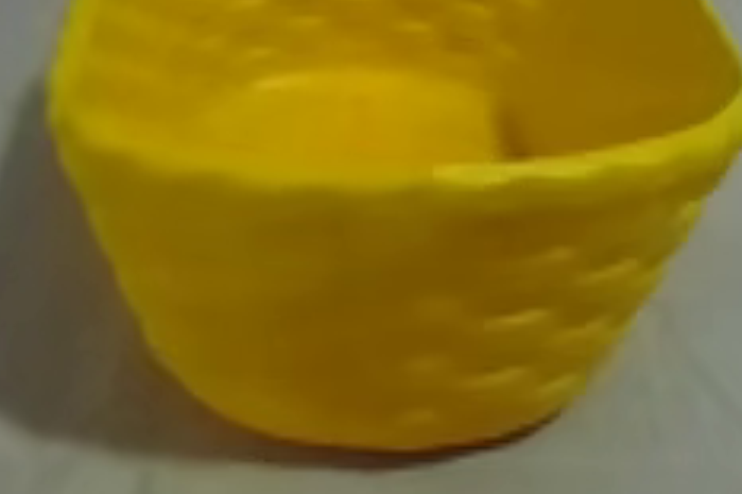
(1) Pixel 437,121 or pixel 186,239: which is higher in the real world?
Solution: Pixel 186,239.
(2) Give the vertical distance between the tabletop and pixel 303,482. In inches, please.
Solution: 0.0 in.
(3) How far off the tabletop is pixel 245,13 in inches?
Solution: 1.4 in.
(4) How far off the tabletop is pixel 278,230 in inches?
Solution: 3.8 in.
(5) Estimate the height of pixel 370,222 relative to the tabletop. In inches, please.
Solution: 4.0 in.
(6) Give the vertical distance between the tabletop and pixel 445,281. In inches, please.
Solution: 3.1 in.
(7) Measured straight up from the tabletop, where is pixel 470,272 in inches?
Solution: 3.2 in.
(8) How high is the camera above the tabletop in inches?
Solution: 11.2 in.
